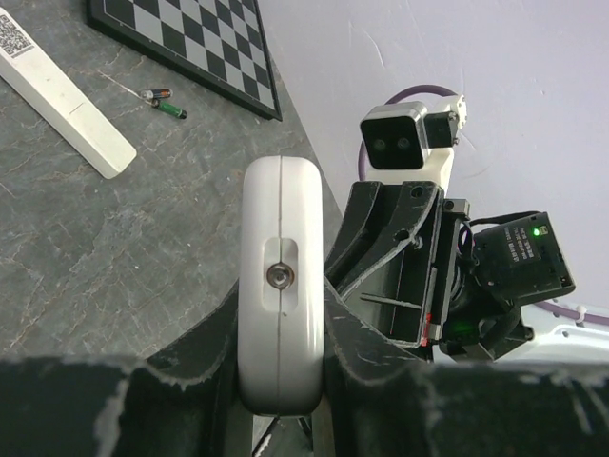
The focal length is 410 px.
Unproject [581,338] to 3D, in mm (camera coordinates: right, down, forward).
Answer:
(249, 99, 376)

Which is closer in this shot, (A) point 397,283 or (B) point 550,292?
(A) point 397,283

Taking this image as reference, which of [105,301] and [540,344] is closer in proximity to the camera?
[105,301]

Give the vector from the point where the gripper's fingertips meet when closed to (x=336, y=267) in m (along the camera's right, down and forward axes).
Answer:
(0.026, 0.003, 0.083)

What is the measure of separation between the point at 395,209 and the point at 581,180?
0.56 metres

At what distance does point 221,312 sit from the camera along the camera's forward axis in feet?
0.33

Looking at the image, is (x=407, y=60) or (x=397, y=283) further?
(x=407, y=60)

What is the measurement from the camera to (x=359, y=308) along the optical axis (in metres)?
0.22

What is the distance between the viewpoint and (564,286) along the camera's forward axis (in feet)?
0.93

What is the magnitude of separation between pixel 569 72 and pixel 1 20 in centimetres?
69.9

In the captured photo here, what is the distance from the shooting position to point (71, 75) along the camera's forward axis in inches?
14.37

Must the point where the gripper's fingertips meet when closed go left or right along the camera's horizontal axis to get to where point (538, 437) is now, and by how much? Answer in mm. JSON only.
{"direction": "right", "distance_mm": 25}

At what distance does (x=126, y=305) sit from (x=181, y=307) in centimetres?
6.1

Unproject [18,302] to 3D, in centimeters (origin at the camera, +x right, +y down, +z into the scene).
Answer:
(-19.9, 5.1, 27.5)

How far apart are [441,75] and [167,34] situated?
0.44m

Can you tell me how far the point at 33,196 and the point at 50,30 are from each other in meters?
0.17

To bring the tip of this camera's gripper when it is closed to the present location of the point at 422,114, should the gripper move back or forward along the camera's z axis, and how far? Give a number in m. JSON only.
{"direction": "forward", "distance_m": 0.123}

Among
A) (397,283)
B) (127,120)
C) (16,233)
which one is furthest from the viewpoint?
(127,120)

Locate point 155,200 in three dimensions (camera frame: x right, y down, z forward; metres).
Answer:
(-0.149, -0.028, 0.405)

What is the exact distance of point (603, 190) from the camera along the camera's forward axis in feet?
2.13

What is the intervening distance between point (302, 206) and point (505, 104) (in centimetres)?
68.5

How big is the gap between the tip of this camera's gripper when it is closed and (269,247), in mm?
69

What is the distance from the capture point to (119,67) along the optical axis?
0.41 meters

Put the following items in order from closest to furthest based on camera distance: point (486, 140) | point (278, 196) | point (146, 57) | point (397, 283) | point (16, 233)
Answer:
point (278, 196) → point (397, 283) → point (16, 233) → point (146, 57) → point (486, 140)

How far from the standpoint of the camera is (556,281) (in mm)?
284

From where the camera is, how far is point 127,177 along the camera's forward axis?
38.6 cm

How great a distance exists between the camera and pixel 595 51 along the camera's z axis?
596mm
